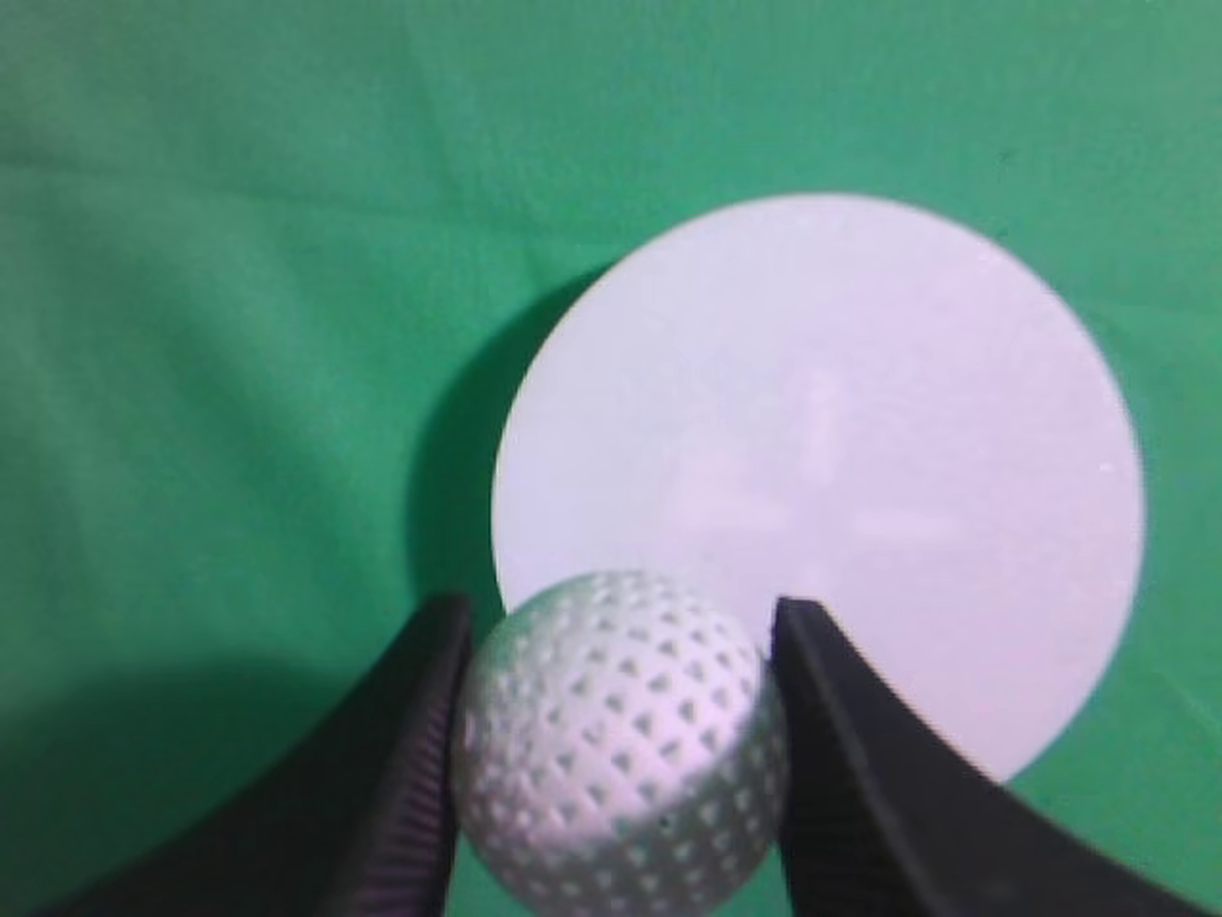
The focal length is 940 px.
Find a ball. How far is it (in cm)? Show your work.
Location: (623, 763)
Endpoints: (459, 744), (783, 744)
Apparent size = 783 − 459 = 324 px
Physical size ≈ 3.4 cm
Depth = focal length × physical size ÷ apparent size = 940 × 3.4 ÷ 324 = 9.9 cm
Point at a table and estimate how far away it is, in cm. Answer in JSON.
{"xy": [210, 342], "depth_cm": 20.3}
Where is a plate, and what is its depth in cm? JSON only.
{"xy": [841, 438], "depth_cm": 17.6}
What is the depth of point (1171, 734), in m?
0.17
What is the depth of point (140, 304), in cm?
20.5
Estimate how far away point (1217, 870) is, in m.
0.17
